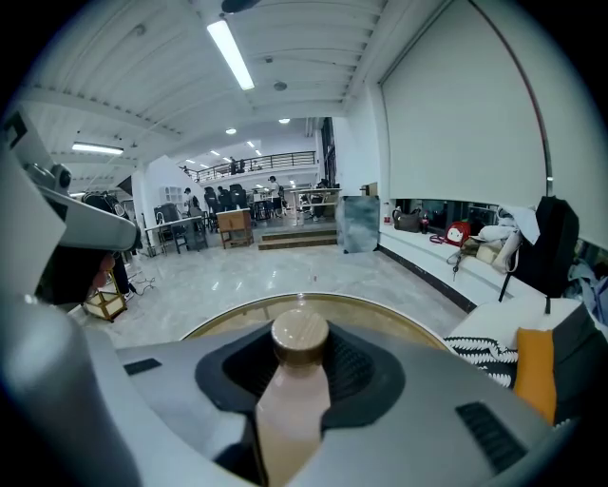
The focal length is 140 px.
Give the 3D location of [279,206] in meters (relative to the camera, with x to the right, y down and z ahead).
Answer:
(-0.752, -1.276, 4.249)

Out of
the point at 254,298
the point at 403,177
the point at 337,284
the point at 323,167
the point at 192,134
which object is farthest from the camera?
the point at 323,167

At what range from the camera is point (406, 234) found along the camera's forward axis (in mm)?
1359

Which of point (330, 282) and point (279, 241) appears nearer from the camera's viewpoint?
point (330, 282)

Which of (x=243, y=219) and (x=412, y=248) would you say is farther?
(x=243, y=219)

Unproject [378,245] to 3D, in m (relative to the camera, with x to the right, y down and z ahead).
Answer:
(1.079, -0.040, 1.947)

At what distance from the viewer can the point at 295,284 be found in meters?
1.30

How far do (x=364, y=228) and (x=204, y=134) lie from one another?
3792mm

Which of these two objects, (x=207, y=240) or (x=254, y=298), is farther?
(x=207, y=240)

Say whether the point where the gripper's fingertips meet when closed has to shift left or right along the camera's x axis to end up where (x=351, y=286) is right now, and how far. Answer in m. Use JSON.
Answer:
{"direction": "right", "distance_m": 0.411}

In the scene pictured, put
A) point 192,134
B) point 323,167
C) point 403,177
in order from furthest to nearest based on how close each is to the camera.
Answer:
1. point 323,167
2. point 192,134
3. point 403,177

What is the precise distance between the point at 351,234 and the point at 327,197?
6.591ft

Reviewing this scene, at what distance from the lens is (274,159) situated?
13.724 feet

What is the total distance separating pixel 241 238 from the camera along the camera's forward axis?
2.89 meters

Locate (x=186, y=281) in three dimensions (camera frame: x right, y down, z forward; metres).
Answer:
(-1.460, 0.402, 1.464)

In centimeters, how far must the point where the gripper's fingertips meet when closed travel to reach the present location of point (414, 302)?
116.6

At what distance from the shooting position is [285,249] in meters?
2.38

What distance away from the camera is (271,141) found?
388.8 centimetres

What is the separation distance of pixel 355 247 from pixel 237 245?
235.0cm

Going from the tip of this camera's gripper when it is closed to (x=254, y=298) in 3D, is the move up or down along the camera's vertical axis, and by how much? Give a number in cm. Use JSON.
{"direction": "down", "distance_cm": 36.4}

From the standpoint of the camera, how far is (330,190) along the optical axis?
3025mm

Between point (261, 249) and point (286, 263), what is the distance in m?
0.86

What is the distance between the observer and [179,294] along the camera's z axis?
1.18 m

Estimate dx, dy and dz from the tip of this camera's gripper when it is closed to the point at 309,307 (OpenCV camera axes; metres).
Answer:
(0.020, 0.108, 0.268)

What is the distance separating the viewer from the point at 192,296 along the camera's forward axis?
1161 millimetres

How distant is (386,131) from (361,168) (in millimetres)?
747

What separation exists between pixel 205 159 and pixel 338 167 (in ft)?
14.47
